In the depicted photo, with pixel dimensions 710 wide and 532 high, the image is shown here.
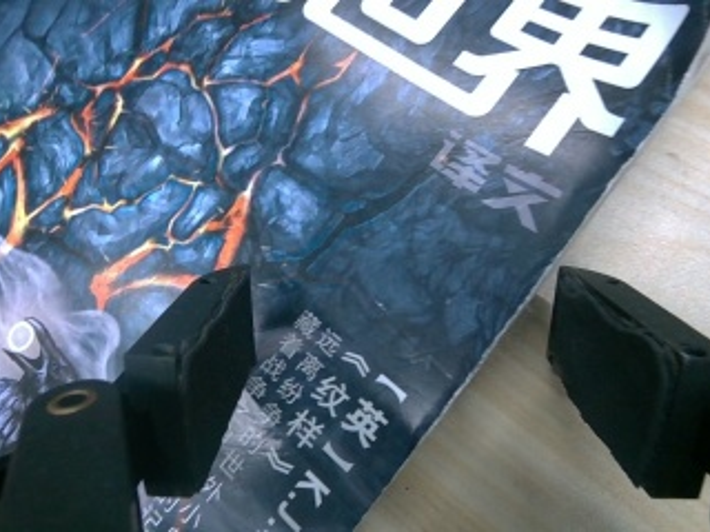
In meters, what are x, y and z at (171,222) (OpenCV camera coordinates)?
(-0.048, -0.011, 0.126)

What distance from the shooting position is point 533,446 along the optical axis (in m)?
0.108

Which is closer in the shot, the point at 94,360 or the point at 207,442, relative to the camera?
the point at 207,442

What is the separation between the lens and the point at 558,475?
10.6cm

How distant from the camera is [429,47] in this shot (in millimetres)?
125

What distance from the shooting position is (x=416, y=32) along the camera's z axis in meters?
0.126

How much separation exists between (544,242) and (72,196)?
123 mm

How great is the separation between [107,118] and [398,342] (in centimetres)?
10.2

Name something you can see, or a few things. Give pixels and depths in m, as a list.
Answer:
- cover (169, 167): 0.130 m

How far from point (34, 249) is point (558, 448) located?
141 mm

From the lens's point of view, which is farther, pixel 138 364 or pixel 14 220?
pixel 14 220

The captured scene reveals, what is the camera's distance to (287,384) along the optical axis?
104mm

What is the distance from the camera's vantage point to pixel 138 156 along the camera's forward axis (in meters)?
0.131

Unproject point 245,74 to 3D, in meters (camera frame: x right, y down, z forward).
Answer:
(-0.030, -0.052, 0.132)

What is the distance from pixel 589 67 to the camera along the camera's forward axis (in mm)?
114

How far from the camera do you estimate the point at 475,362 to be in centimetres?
10.4

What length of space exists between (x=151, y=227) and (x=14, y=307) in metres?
0.042

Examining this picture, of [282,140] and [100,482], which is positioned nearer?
[100,482]
